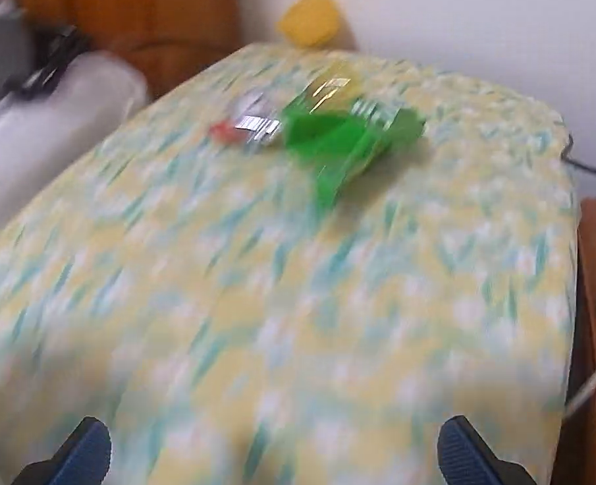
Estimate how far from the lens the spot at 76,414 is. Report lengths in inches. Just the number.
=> 6.5
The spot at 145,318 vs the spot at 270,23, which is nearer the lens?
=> spot at 145,318
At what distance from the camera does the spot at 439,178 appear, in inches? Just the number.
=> 11.1
